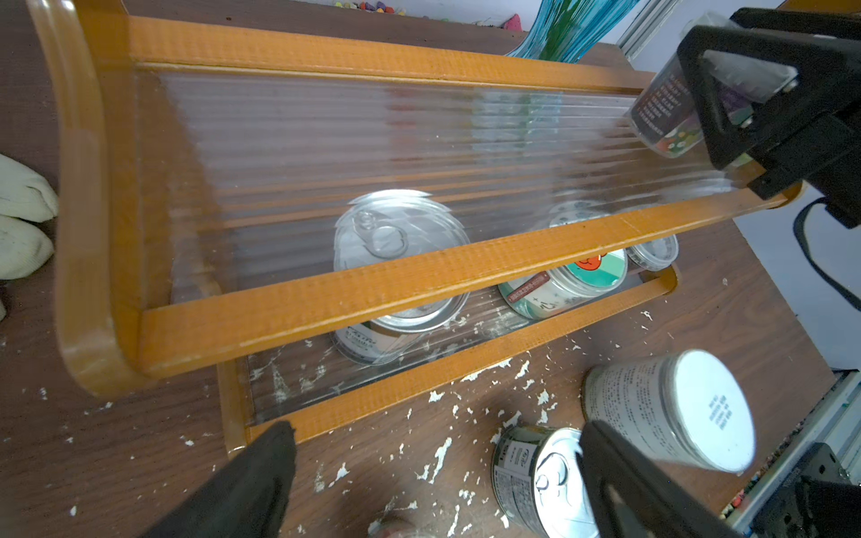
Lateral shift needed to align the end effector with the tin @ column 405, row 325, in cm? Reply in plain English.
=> My estimate is 1.4 centimeters to the left.
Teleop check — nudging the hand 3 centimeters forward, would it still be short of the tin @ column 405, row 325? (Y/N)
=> Y
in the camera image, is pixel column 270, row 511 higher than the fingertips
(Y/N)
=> N.
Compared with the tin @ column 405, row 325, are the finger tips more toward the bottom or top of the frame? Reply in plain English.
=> The finger tips are closer to the bottom edge than the tin @ column 405, row 325.
